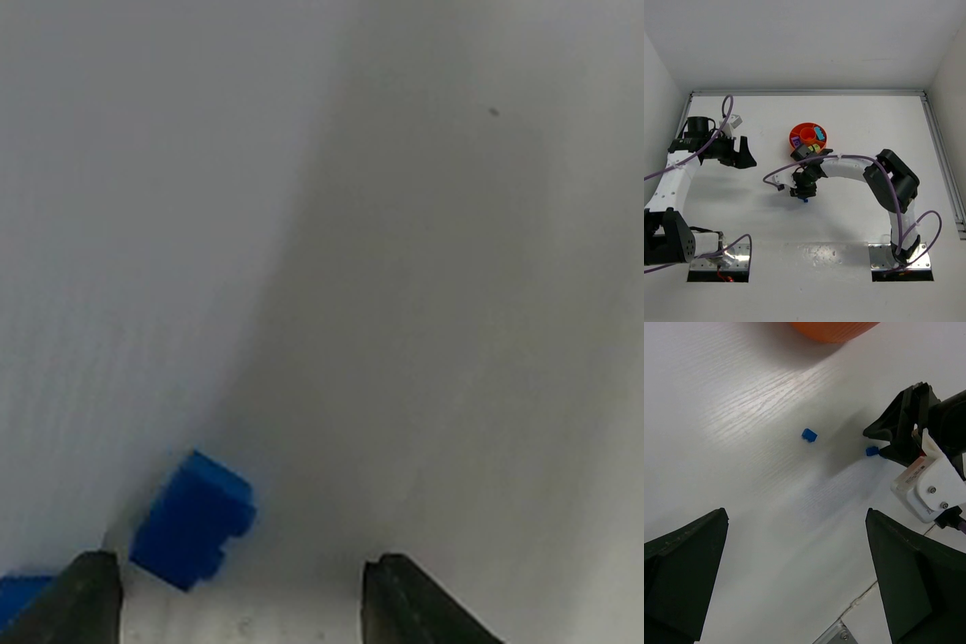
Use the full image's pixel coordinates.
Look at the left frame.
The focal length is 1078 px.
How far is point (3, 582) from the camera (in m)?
0.15
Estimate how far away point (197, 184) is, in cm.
13.1
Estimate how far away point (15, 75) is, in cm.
12.6
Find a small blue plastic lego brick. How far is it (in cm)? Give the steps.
Position in the image: (192, 519)
Opposite edges: (161, 575), (231, 472)
Size in the image = √((231 - 161)² + (575 - 472)²) = 125 px
Physical size ≈ 1.7 cm
Depth = focal length × physical size / size in the image = 1078 × 1.7 / 125 = 14.7 cm
